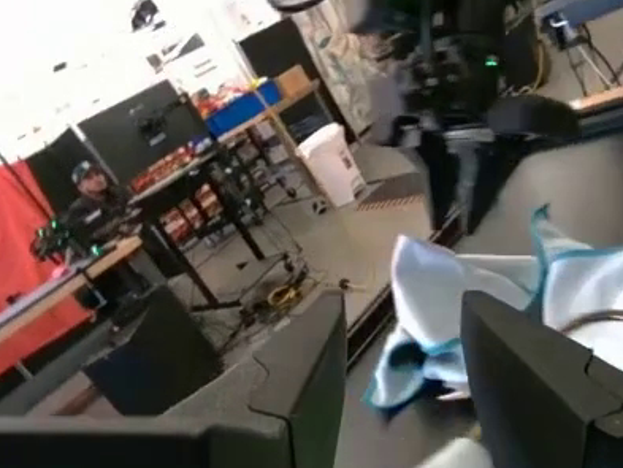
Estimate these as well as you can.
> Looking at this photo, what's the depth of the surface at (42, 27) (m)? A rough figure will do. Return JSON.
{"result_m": 3.86}
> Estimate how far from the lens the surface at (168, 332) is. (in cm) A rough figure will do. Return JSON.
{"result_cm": 227}
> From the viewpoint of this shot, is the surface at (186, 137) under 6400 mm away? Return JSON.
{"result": true}
